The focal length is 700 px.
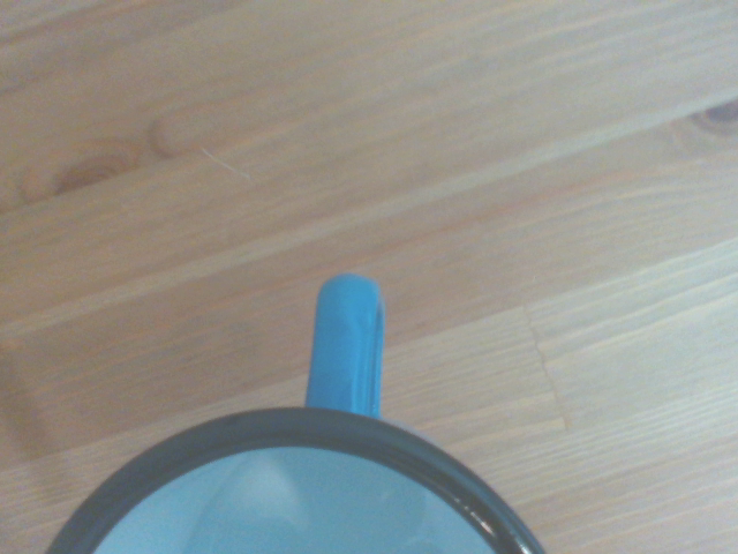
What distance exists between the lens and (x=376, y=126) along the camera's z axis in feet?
0.881

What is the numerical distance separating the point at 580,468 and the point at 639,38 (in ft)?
0.535

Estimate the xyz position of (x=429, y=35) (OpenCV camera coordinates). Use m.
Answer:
(0.025, -0.096, 0.270)

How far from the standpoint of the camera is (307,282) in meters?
0.266

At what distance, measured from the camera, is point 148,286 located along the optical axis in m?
0.269

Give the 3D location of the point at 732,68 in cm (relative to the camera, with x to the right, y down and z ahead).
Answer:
(13.8, -8.2, 26.5)

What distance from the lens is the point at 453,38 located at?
0.270 m

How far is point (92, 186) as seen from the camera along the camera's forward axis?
0.273 metres

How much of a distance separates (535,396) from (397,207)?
3.44 inches

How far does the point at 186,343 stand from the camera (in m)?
0.267

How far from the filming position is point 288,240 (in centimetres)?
26.8

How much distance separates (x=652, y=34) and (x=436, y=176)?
0.322 ft

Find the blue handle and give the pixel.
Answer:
(346,344)

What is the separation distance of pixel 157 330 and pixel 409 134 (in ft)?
0.401

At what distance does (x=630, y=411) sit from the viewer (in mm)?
256
